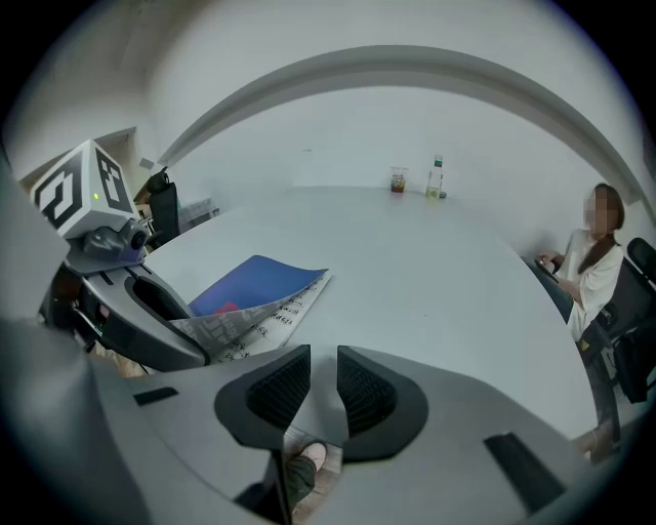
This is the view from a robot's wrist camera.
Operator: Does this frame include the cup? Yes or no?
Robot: yes
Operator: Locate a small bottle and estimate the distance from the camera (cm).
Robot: (x=437, y=175), 54 cm
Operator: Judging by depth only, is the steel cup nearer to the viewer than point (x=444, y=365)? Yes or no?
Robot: I don't see a steel cup.
